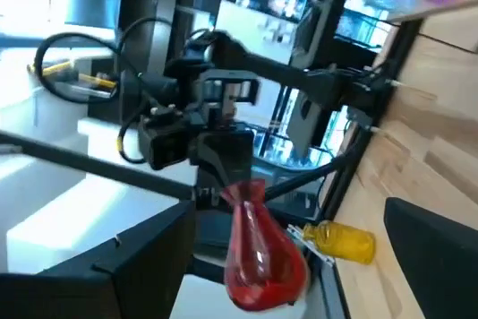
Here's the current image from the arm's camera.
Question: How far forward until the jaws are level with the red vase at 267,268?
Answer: 8.9 centimeters

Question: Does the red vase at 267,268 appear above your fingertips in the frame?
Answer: no

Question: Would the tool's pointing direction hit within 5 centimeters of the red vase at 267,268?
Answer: no

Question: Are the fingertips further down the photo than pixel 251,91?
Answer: yes

